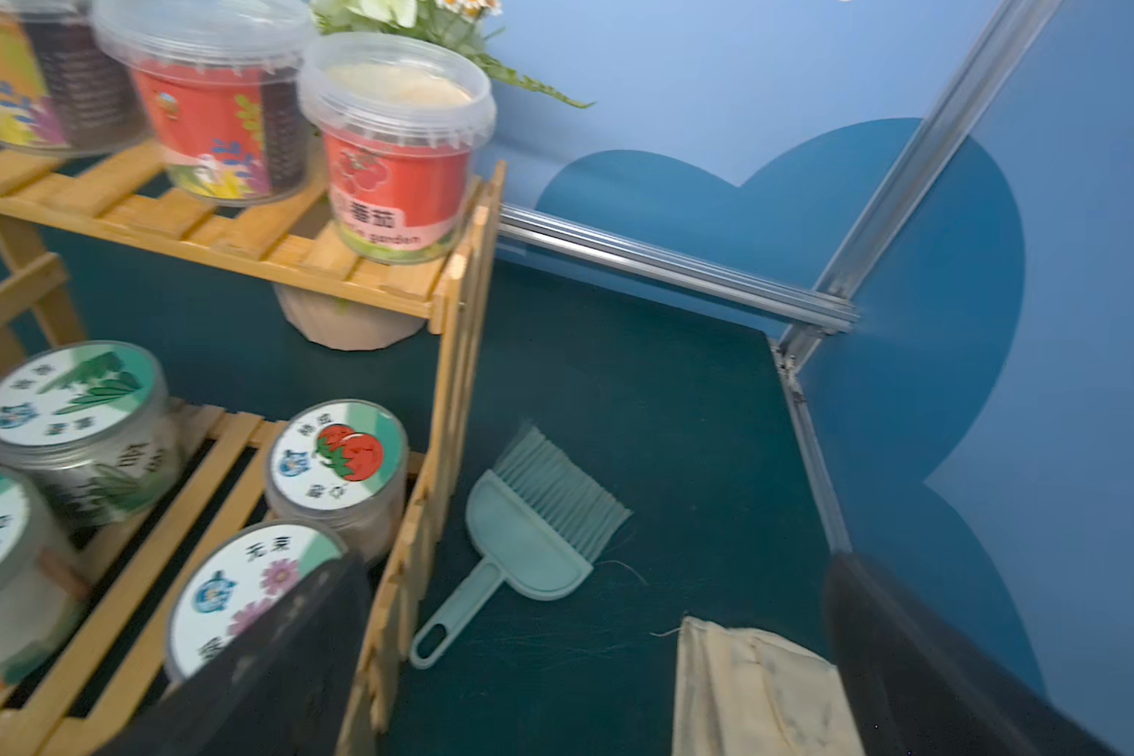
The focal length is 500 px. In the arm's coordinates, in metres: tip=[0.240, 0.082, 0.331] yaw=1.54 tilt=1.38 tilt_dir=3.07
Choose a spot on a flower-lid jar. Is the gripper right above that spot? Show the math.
Flower-lid jar: at (239, 597)
Where the gripper would land: below the picture
Offset right in the picture ≈ -0.138 m
Offset up in the picture ≈ 0.074 m
Picture right, in the arm's axes = (cos(yaw), sin(yaw)) = (cos(1.54), sin(1.54)) = (0.031, 1.000)
Picture up, in the arm's axes = (-sin(yaw), cos(yaw)) = (-1.000, 0.031)
Move = offset right × picture right + offset up × picture up = -0.138 × (0.031, 1.000) + 0.074 × (-1.000, 0.031) = (-0.078, -0.136) m
New position = tip + move = (0.240, 0.082) + (-0.078, -0.136) = (0.162, -0.054) m
Length of the move = √((-0.078)² + (-0.136)²) = 0.157 m
Lined up (within 0.02 m)? 0.157 ≥ 0.02, so no
